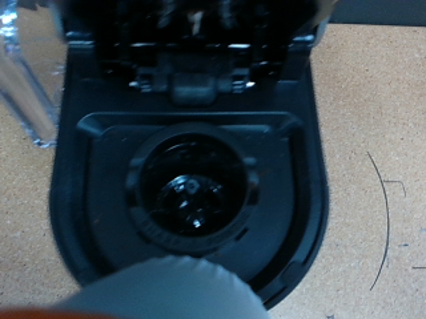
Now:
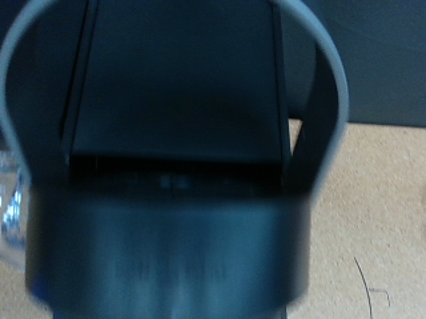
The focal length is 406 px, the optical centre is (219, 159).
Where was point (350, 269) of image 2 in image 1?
[363, 162]
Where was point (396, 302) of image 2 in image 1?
[412, 192]
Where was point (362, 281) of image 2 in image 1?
[376, 173]
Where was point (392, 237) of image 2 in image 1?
[405, 131]
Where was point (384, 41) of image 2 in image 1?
out of view
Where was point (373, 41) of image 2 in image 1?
out of view
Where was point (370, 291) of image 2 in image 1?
[385, 182]
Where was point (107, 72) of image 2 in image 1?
out of view
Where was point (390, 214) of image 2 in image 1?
[403, 110]
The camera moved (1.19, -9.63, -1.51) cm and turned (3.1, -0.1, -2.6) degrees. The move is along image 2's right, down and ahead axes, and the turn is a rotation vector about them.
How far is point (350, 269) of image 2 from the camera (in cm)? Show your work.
Match in image 1: (363, 162)
Lens distortion: small
With the camera's turn undone = (363, 162) rotated by (-3.1, 0.1, 2.6) degrees = (363, 191)
Shift in y = 191 − 269 = -78 px
Pixels from centre = 191 − 159 = 32 px
Depth = (focal length × move down − pixels from centre × move ahead) ÷ shift = (406 × (-9.63) − 32 × (-1.51)) ÷ (-78) = (-3909.78 − (-48.32)) ÷ (-78) = -3861.46 ÷ (-78) = 49.5 cm
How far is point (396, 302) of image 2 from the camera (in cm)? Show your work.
Match in image 1: (412, 192)
Lens distortion: small
With the camera's turn undone = (412, 192) rotated by (-3.1, 0.1, 2.6) degrees = (412, 223)
Shift in y = 223 − 302 = -79 px
Pixels from centre = 223 − 159 = 64 px
Depth = (focal length × move down − pixels from centre × move ahead) ÷ shift = (406 × (-9.63) − 64 × (-1.51)) ÷ (-79) = (-3909.78 − (-96.64)) ÷ (-79) = -3813.14 ÷ (-79) = 48.3 cm
